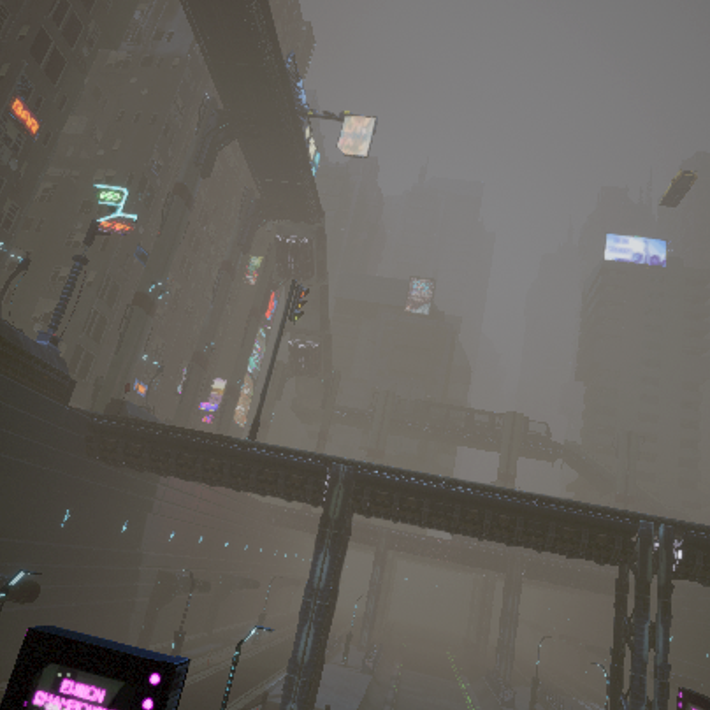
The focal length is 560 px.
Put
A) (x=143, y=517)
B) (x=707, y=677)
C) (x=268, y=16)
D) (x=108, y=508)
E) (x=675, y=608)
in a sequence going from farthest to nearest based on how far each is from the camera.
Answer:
(x=675, y=608) > (x=707, y=677) > (x=268, y=16) > (x=143, y=517) > (x=108, y=508)

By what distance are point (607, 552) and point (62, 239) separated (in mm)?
42616

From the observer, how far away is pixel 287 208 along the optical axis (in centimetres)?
5369

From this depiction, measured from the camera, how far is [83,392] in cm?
4443

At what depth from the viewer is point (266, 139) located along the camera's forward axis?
46.2m

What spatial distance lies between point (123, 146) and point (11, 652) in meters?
37.6

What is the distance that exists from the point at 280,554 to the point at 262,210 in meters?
41.0

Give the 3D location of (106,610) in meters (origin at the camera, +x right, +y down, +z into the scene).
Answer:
(-14.02, 14.47, 31.04)

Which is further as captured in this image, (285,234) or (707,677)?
(285,234)

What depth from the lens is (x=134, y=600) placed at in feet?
112

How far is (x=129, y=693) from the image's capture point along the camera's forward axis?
7.45 meters

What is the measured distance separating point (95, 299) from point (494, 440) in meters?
50.5

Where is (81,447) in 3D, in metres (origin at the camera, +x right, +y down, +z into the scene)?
(-13.18, 4.52, 27.02)

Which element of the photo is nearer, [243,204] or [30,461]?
[30,461]

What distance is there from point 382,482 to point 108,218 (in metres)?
18.6

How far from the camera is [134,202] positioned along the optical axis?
4476 cm

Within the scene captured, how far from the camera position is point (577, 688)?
6096 cm

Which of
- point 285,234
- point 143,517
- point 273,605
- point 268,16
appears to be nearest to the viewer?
point 143,517

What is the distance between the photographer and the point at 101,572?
1182 inches

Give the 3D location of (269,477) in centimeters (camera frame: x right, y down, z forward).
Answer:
(-390, 565, 2545)

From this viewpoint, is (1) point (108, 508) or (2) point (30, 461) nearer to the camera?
(2) point (30, 461)

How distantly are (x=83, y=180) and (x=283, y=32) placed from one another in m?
41.7

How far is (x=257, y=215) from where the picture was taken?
53.5m
